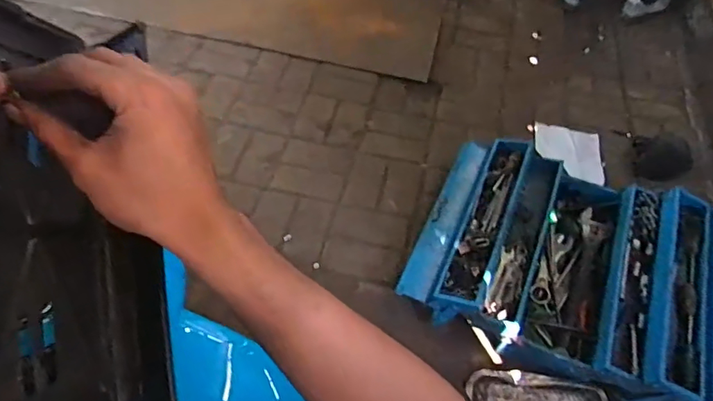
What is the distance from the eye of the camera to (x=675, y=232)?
107.5cm

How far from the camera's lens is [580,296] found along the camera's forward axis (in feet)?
3.62

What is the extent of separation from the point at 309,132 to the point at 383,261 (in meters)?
0.50

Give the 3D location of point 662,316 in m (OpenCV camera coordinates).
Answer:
(0.631, 0.240, 0.966)

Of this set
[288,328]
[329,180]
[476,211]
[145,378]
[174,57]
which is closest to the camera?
[288,328]

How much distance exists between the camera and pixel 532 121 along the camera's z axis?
1524 millimetres

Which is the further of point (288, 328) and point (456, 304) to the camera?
point (456, 304)

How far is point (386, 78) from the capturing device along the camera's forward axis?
1.68m

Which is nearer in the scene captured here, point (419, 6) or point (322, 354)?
point (322, 354)

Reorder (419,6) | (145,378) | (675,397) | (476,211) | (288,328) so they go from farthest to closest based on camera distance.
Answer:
(419,6) → (476,211) → (675,397) → (145,378) → (288,328)

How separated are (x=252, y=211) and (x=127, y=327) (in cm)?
92.6

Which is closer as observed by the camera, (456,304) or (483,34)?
(456,304)

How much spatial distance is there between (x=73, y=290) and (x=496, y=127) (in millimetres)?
1354

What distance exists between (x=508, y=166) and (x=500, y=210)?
13.3cm

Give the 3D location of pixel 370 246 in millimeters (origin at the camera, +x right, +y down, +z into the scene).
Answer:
(39, 121, 1259)

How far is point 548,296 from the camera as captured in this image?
3.505 ft

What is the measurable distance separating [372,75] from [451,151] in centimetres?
45.3

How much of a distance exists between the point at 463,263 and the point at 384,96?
0.80 metres

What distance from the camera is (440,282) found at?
1043 mm

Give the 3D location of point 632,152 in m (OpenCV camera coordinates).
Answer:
(0.799, -0.138, 1.389)

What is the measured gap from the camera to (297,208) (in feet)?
4.26

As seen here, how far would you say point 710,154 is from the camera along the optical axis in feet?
4.13

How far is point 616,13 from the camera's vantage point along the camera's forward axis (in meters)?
1.82
